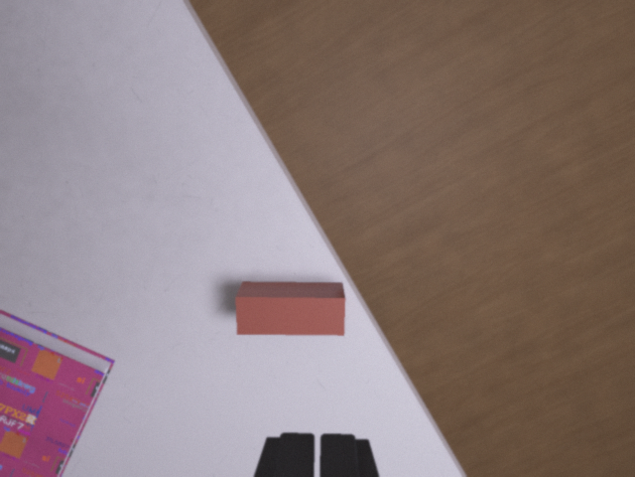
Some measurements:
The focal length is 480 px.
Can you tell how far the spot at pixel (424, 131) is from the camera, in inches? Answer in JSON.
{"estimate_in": 40.7}
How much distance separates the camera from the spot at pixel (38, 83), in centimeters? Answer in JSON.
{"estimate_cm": 24.9}
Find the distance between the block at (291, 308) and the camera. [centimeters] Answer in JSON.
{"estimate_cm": 25.4}
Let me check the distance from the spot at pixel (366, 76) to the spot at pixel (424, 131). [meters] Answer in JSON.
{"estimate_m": 0.171}
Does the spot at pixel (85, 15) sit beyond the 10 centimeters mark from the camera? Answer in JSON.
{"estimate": true}
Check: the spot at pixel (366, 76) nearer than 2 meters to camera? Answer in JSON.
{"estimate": true}
